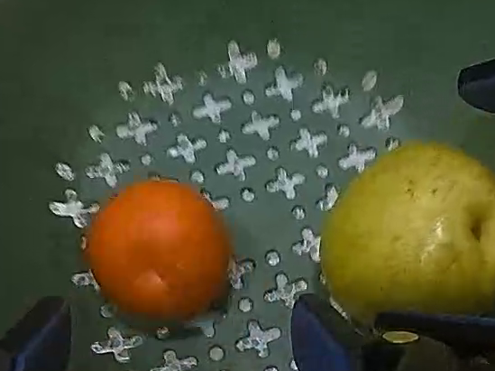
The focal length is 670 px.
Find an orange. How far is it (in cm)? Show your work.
Pixel: (159, 249)
Edges: (86, 250), (231, 250)
Size in pixels = 231 - 86 = 145 px
Physical size: about 4.7 cm
Depth = focal length * physical size / size in pixels = 670 * 4.7 / 145 = 21.7 cm
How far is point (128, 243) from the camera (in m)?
0.208
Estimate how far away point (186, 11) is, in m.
0.256
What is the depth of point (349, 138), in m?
0.268
